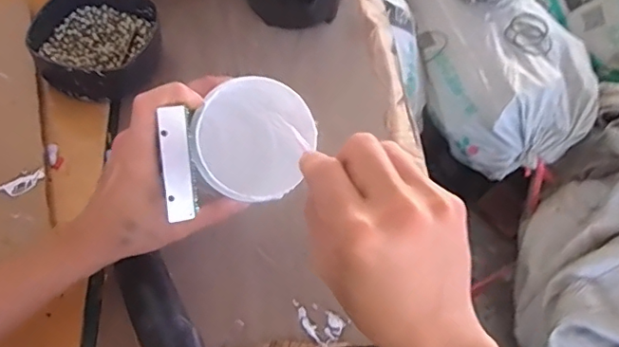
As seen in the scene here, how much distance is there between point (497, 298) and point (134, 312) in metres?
1.089

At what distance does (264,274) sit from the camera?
460mm

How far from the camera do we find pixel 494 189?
143.2cm

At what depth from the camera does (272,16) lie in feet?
1.965

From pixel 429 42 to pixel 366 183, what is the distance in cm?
118.6

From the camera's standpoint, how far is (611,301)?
1.112 m

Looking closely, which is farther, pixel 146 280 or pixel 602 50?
pixel 602 50

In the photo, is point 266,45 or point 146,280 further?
point 266,45

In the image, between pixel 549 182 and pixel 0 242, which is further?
pixel 549 182

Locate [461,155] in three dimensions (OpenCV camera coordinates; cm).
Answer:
(35.6, -4.4, 127.8)

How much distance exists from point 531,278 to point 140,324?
3.381 ft

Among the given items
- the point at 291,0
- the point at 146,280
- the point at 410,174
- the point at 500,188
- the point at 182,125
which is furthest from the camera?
the point at 500,188

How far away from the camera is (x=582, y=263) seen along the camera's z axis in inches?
45.46

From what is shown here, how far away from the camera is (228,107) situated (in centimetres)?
47.0

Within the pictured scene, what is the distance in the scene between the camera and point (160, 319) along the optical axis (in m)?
0.380

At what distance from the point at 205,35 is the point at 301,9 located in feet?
0.372

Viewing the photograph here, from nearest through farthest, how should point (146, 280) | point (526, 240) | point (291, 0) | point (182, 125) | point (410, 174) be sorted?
point (410, 174), point (182, 125), point (146, 280), point (291, 0), point (526, 240)

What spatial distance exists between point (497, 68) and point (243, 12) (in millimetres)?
760

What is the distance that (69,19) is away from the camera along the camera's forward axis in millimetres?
559

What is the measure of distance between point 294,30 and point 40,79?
0.935ft

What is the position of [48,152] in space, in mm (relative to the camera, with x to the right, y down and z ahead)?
(-248, -20, 486)

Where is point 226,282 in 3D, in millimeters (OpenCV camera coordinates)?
(-73, 95, 456)

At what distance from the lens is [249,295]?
0.450 meters
